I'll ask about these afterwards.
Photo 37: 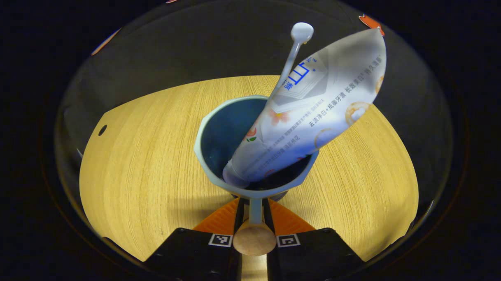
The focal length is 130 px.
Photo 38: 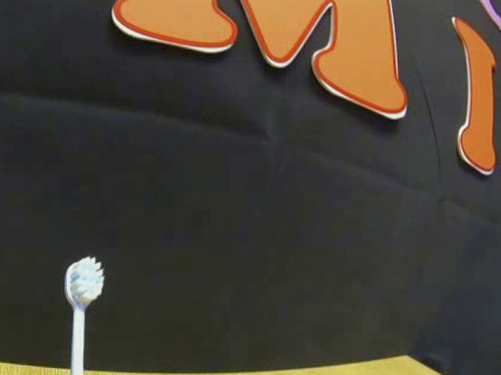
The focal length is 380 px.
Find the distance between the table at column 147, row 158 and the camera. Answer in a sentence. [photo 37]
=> The table at column 147, row 158 lies at roughly 20.0cm from the camera.
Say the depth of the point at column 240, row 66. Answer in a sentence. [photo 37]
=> The point at column 240, row 66 is at a depth of 30.1cm.
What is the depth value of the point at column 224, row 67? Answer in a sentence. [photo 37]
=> From where the picture was taken, the point at column 224, row 67 is about 29.8cm away.
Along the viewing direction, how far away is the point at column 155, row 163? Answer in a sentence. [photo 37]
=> The depth at the point at column 155, row 163 is 19.6cm.
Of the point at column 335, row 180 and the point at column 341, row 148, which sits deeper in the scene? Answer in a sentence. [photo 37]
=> Comparing the point at column 341, row 148 and the point at column 335, row 180, the more distant object is the point at column 341, row 148.
